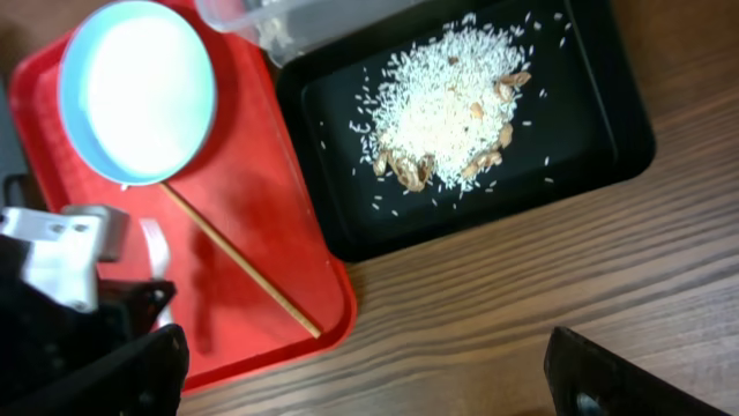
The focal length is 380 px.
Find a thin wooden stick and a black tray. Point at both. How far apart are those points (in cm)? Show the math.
Thin wooden stick: pixel (206, 227), depth ≈ 39.5 cm
Black tray: pixel (591, 131), depth ≈ 31.5 cm
Difference across the image ≈ 37.0 cm
Depth difference = 39.5 - 31.5 = 8.0 cm
Straight-line distance = √(difference across the image² + depth difference²) = √(37.0² + 8.0²) = 37.9 cm
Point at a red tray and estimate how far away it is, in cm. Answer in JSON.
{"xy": [243, 185], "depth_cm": 38.4}
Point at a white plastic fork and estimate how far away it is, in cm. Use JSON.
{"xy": [157, 244], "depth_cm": 40.4}
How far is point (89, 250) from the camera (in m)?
0.258
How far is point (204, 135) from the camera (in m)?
0.371
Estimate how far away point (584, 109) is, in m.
0.315
